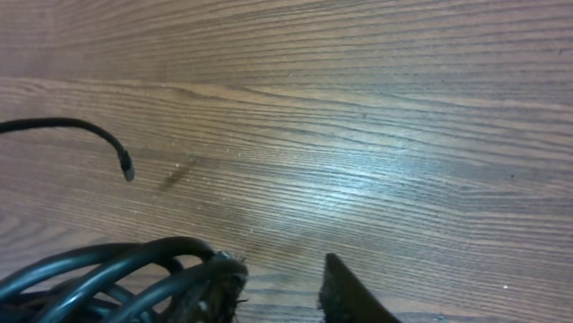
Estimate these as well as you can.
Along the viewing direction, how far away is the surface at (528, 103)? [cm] 22.5
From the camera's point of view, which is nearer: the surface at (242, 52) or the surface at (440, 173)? surface at (440, 173)
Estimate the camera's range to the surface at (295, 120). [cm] 26.5
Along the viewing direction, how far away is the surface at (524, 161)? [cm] 21.9
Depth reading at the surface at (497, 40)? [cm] 23.9
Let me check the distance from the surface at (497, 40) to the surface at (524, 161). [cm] 10.2
